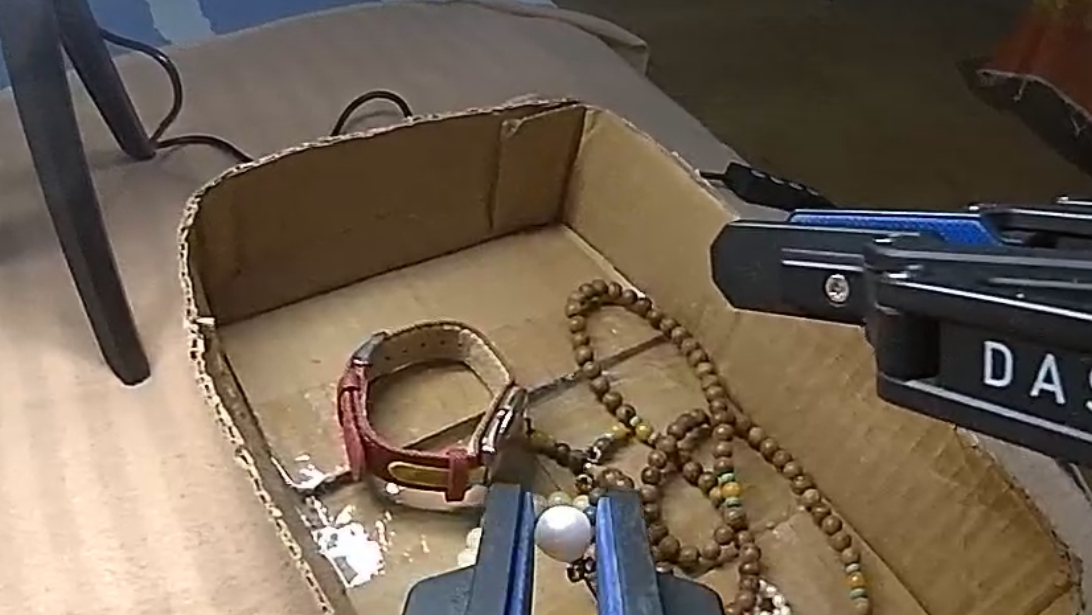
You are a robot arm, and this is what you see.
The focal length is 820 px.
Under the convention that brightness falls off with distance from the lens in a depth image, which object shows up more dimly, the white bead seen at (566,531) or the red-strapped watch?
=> the red-strapped watch
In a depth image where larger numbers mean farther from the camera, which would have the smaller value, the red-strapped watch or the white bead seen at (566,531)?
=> the white bead
